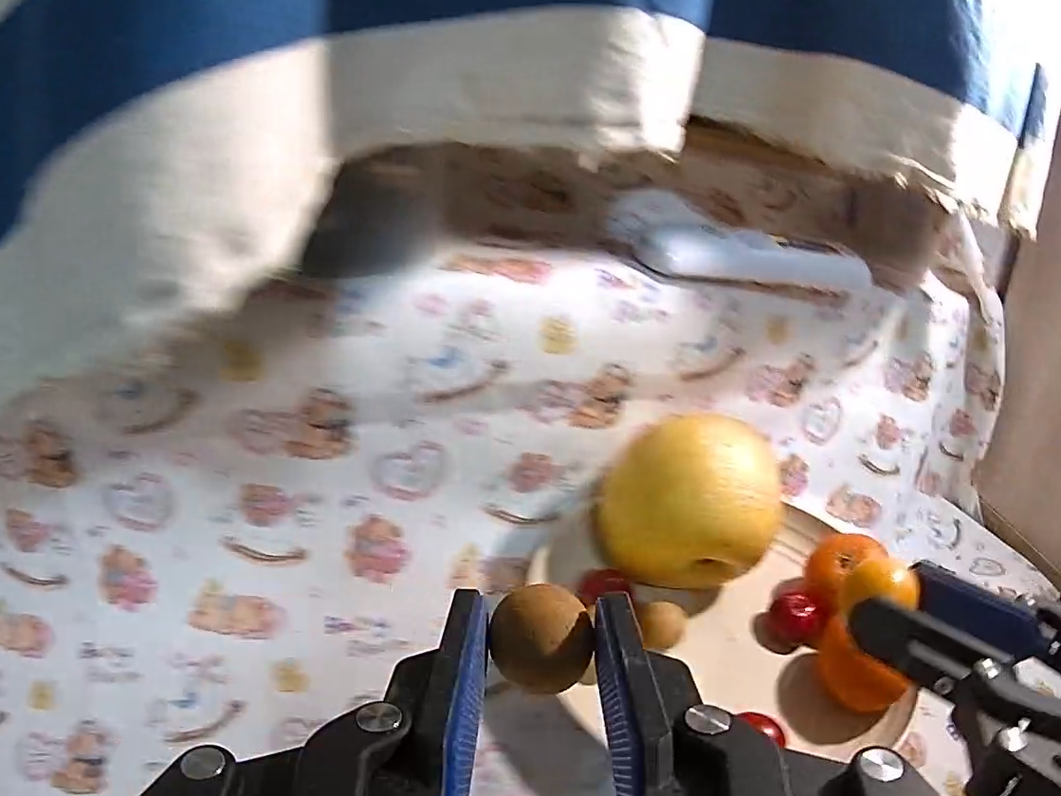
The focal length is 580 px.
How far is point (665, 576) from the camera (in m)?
0.261
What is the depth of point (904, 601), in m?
0.152
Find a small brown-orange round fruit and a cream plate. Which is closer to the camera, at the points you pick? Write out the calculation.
Small brown-orange round fruit: at (539, 626), depth: about 11.8 cm
Cream plate: at (739, 674), depth: about 24.4 cm
Comparison: 11.8 < 24.4
Closer to the camera: small brown-orange round fruit
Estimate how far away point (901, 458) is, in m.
0.368
